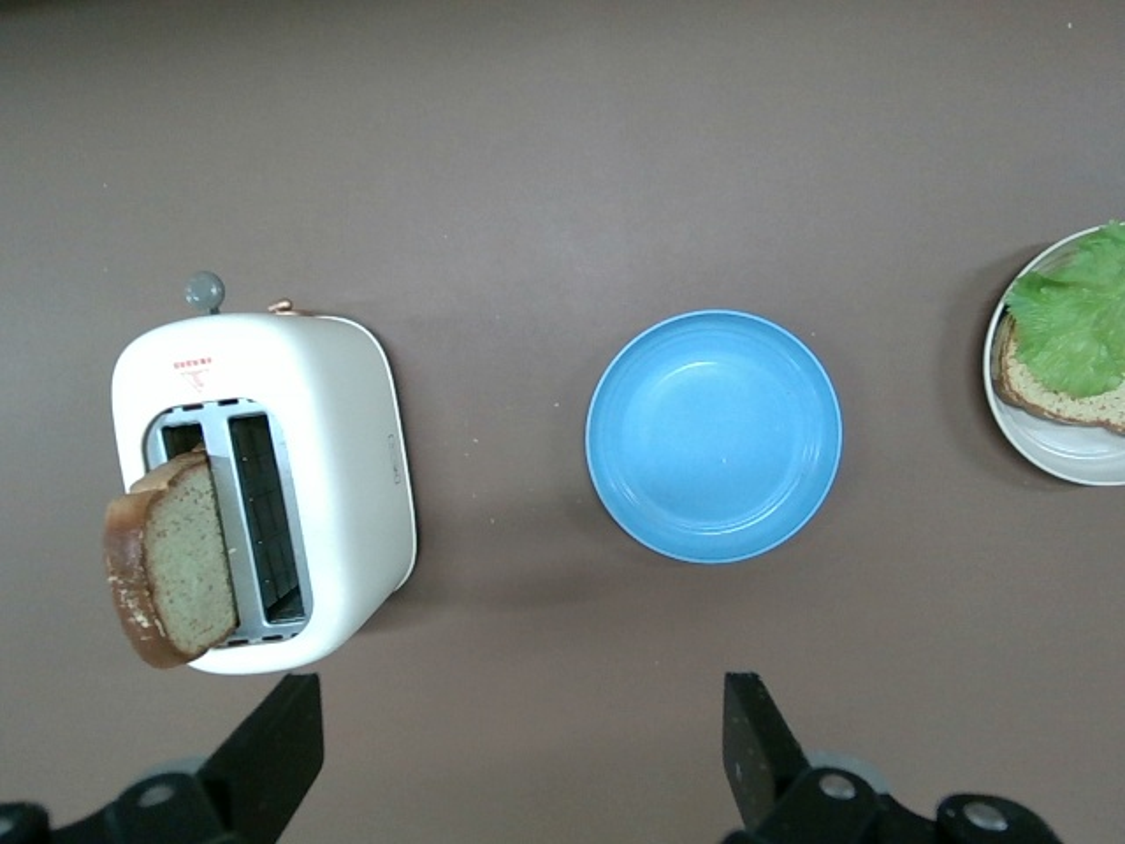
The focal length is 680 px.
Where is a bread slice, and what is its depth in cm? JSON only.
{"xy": [166, 545], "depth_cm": 35.7}
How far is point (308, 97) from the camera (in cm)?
53.2
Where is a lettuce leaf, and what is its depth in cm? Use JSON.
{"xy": [1067, 306], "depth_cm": 50.0}
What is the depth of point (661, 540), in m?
0.547
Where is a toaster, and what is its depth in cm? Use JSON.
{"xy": [283, 391], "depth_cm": 39.9}
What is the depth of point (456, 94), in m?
0.528
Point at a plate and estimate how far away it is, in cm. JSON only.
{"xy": [712, 422], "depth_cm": 54.5}
